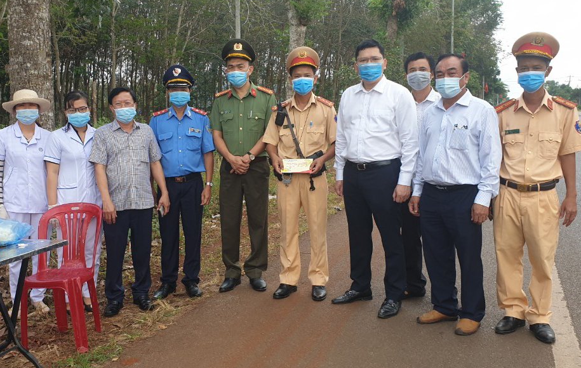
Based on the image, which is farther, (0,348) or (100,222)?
(100,222)

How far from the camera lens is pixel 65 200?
4.26 m

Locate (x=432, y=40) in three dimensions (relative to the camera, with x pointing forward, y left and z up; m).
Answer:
(29.37, -8.71, 8.81)

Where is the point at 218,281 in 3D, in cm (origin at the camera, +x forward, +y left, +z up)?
(502, 76, -102)

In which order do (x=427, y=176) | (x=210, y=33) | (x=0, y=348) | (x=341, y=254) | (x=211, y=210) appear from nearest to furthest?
(x=0, y=348) < (x=427, y=176) < (x=341, y=254) < (x=211, y=210) < (x=210, y=33)

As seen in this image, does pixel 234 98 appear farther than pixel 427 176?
Yes

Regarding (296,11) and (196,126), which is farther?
(296,11)

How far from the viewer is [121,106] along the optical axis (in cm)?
430

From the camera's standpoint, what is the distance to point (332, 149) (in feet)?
14.9

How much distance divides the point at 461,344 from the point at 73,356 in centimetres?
279

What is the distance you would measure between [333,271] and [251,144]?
1674 mm

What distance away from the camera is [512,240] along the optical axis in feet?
12.1

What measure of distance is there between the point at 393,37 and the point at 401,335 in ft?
64.1

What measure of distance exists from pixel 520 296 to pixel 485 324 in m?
0.35

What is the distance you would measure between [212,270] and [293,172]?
1.67 metres

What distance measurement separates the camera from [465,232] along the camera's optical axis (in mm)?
3676

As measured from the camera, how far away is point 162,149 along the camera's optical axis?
183 inches

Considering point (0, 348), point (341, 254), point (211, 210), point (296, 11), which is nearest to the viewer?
point (0, 348)

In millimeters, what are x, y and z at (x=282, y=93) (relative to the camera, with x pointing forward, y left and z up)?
(29596, 473, 5597)

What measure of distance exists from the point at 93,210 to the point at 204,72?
27.3 meters

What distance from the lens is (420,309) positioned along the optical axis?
4.16m

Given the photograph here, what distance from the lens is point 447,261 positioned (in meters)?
3.89

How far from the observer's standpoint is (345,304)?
4.29 metres
